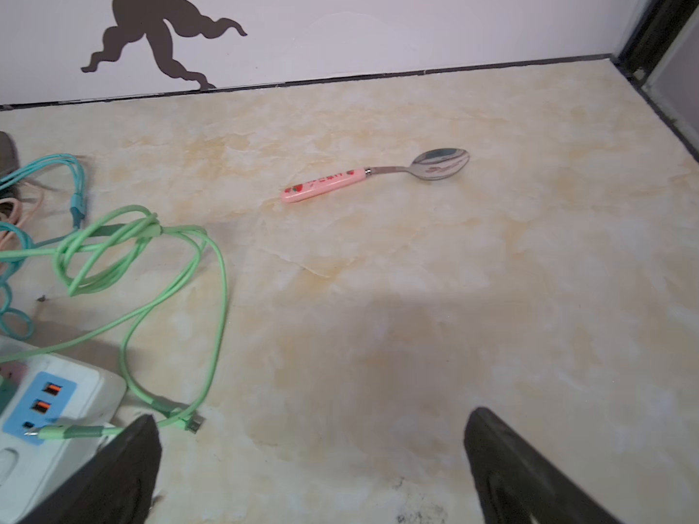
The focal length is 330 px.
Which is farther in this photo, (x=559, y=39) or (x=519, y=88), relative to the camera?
(x=559, y=39)

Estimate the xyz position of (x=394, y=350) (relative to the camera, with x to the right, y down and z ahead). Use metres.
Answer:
(0.030, 0.057, 0.237)

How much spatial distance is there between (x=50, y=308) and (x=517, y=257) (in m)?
0.392

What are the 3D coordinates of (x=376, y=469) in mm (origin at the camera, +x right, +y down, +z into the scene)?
(14, 114, 202)

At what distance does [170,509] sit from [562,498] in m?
0.210

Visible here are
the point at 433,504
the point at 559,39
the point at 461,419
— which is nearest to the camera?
the point at 433,504

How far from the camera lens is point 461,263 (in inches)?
10.73

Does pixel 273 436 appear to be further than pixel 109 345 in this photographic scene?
No

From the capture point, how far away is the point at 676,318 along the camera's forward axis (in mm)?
248

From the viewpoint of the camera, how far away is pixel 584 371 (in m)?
0.230

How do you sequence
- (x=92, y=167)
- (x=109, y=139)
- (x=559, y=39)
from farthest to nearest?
(x=559, y=39), (x=109, y=139), (x=92, y=167)

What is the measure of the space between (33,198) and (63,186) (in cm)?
3.4

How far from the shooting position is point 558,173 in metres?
0.319

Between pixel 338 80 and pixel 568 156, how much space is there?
293mm

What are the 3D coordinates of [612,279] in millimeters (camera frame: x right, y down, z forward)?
(191, 11, 263)

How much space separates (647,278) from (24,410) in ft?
1.416

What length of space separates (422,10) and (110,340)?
0.475 metres

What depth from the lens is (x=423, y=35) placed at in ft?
1.381

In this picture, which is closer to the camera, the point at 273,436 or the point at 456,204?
the point at 273,436

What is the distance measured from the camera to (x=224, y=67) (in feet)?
1.424

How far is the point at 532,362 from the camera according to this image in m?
0.233

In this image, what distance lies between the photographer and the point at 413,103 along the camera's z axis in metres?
0.384

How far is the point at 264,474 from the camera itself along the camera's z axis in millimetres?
199
